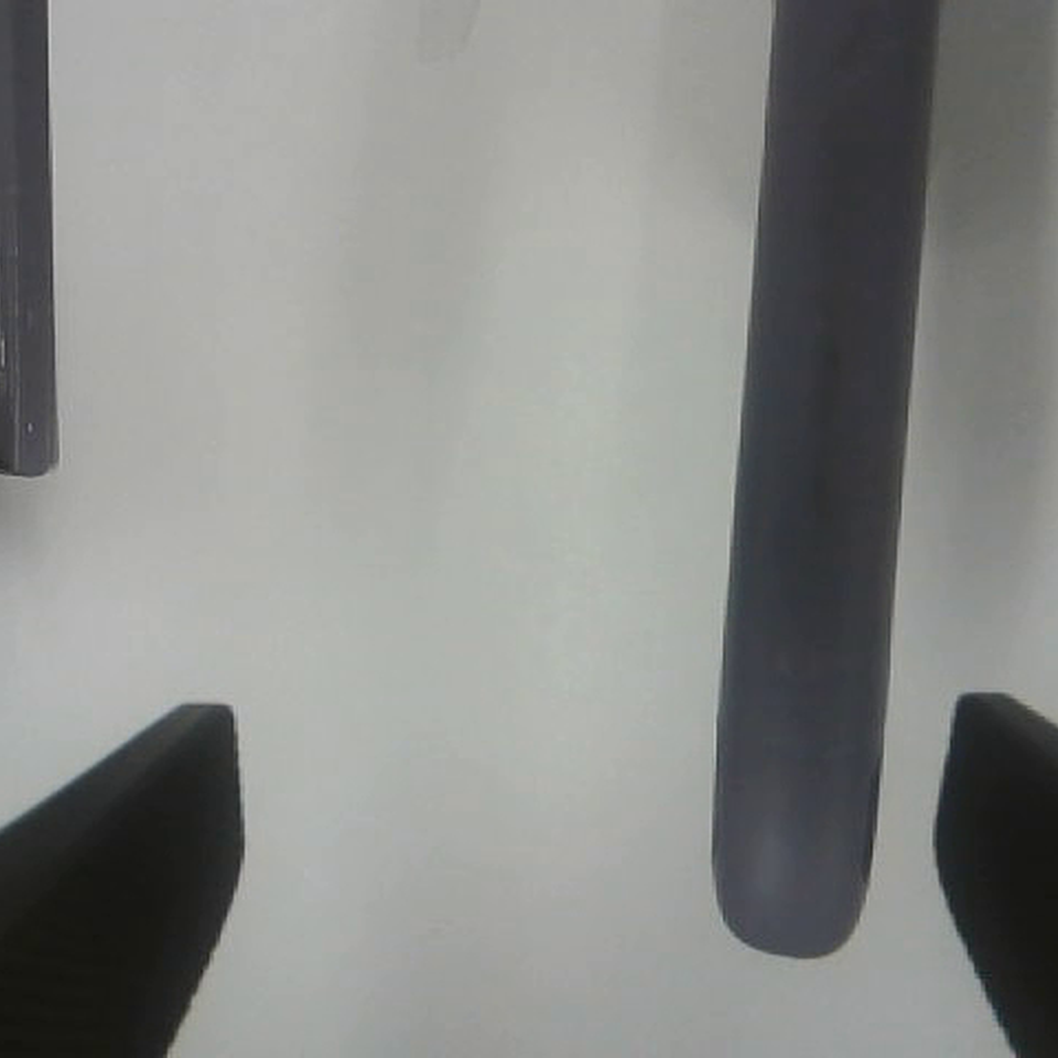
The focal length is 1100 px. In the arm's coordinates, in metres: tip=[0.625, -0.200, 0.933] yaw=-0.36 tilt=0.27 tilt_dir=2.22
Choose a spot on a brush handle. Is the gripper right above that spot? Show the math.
Brush handle: pixel (847, 93)
Going straight down, the gripper lands at: (730, 449)
Offset right in the picture ≈ 0.024 m
Offset up in the picture ≈ 0.079 m
Picture right, in the arm's axes = (cos(yaw), sin(yaw)) = (cos(-0.36), sin(-0.36)) = (0.936, -0.352)
Picture up, in the arm's axes = (-sin(yaw), cos(yaw)) = (0.352, 0.936)
Move = offset right × picture right + offset up × picture up = 0.024 × (0.936, -0.352) + 0.079 × (0.352, 0.936) = (0.050, 0.065) m
Goal = tip + move = (0.625, -0.200) + (0.050, 0.065) = (0.675, -0.135) m
Distance to move = √(0.050² + 0.065²) = 0.082 m
Lined up (within 0.02 m)? 0.082 ≥ 0.02, so no
